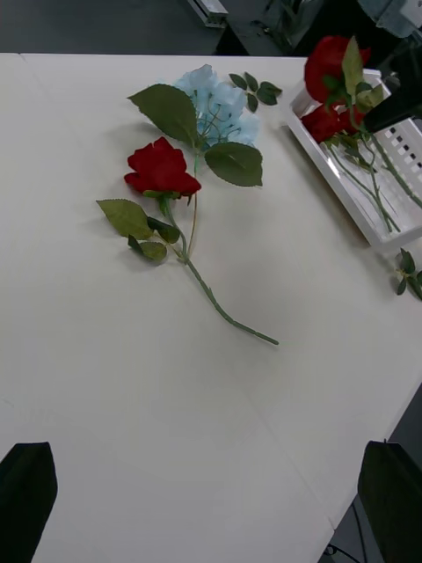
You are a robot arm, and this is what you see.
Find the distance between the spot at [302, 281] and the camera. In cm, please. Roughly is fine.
54

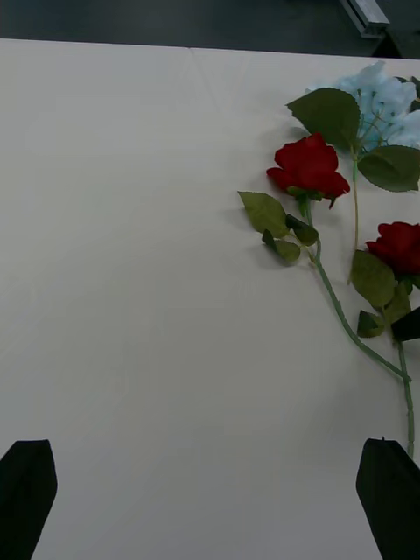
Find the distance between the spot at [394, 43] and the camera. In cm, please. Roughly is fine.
190

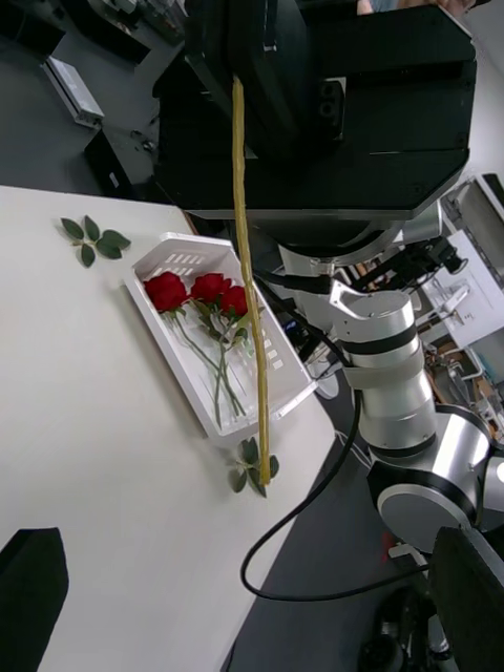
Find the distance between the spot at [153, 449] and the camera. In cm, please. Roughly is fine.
60

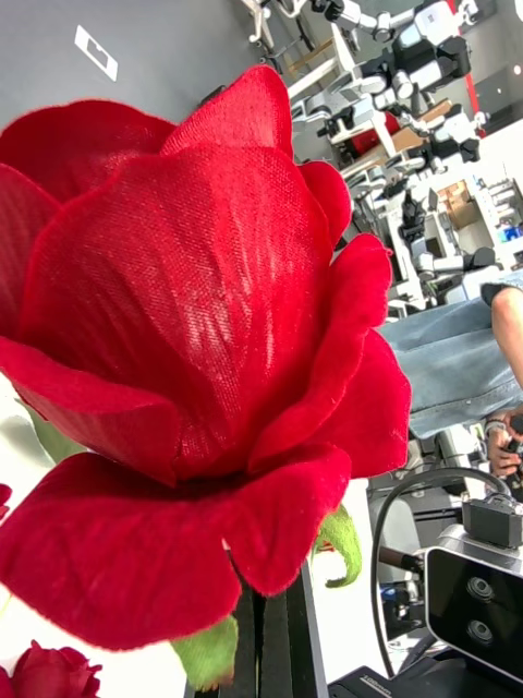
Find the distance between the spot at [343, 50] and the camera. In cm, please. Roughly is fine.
341

